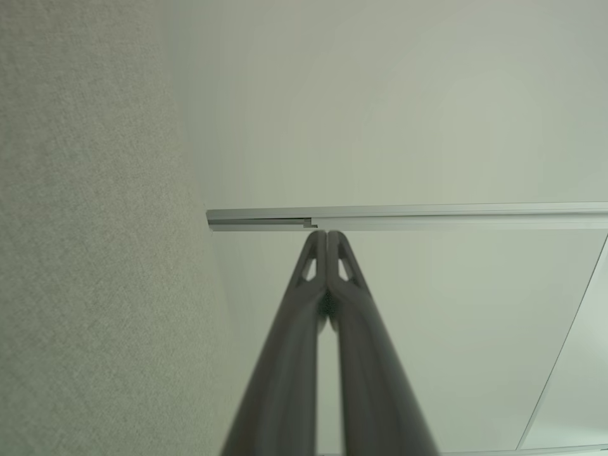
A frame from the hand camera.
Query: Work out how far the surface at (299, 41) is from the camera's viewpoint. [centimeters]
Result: around 55.6 centimeters
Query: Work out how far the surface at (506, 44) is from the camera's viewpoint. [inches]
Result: around 20.5 inches
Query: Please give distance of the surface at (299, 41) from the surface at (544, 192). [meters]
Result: around 0.605 meters
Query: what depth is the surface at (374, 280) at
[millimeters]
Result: around 778 millimeters
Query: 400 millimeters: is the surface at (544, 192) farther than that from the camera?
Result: yes
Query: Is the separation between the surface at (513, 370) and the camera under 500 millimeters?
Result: no
